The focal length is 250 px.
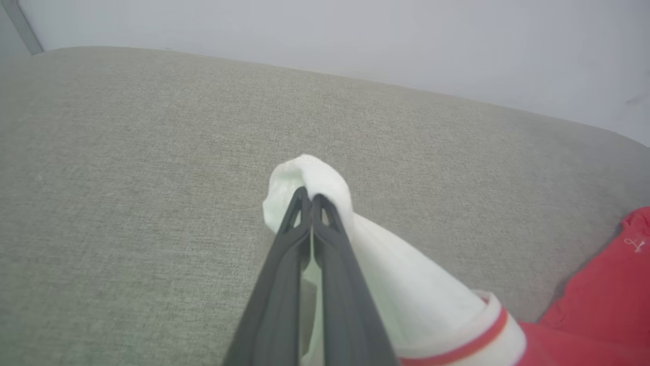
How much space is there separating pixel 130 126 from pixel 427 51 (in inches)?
20.45

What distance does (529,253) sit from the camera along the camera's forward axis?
0.188m

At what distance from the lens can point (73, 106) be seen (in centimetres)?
22.3

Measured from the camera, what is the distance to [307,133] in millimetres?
244

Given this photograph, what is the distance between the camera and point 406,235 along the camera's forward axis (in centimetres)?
18.1

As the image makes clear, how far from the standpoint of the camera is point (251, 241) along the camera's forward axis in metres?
0.160

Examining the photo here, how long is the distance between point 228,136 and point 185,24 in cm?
39.3

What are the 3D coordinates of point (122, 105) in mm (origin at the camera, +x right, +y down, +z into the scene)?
(-192, -67, 233)

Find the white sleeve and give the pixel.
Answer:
[407, 284]

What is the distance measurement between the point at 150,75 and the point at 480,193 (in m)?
0.371

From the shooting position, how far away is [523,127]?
34.4cm

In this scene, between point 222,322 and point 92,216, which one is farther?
point 92,216

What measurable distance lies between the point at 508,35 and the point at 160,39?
0.690m

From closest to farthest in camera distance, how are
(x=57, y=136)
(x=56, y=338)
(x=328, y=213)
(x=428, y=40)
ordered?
1. (x=328, y=213)
2. (x=56, y=338)
3. (x=57, y=136)
4. (x=428, y=40)

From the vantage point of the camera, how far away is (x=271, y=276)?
6.4cm

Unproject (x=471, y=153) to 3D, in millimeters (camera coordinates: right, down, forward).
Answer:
(159, -23, 266)

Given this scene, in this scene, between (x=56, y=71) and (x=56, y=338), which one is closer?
(x=56, y=338)

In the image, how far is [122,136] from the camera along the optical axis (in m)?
0.204
